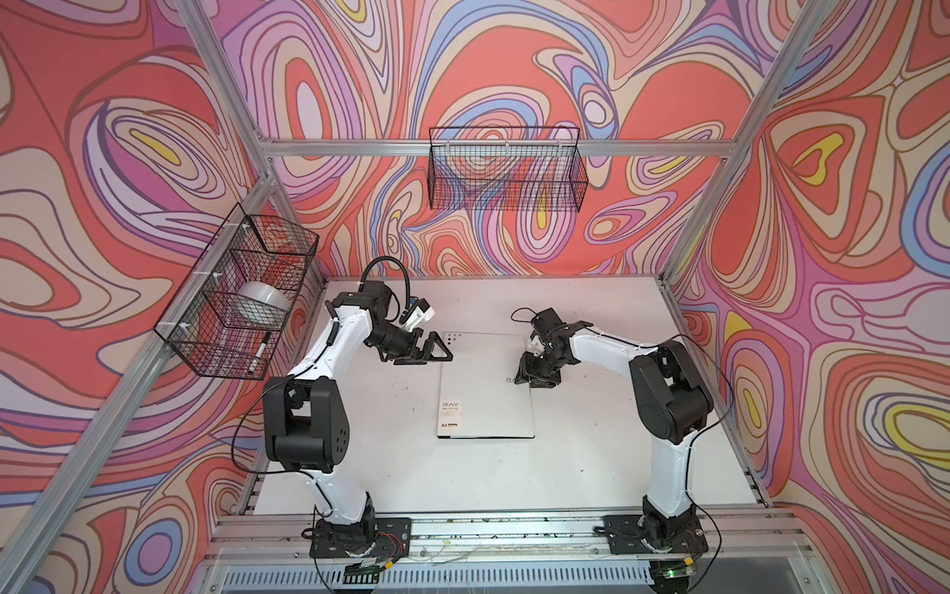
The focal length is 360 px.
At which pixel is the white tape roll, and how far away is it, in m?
(273, 298), 0.750 m
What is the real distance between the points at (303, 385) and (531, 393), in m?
0.607
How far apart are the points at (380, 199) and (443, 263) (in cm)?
29.4
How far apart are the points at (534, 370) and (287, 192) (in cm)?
84.0
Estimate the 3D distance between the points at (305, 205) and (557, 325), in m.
0.792
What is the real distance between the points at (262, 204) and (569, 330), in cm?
78.8
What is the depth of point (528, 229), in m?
1.149
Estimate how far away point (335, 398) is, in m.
0.485
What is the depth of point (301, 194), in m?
1.027
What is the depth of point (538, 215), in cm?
111.4
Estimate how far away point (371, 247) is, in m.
1.186
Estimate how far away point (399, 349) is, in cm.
75.6
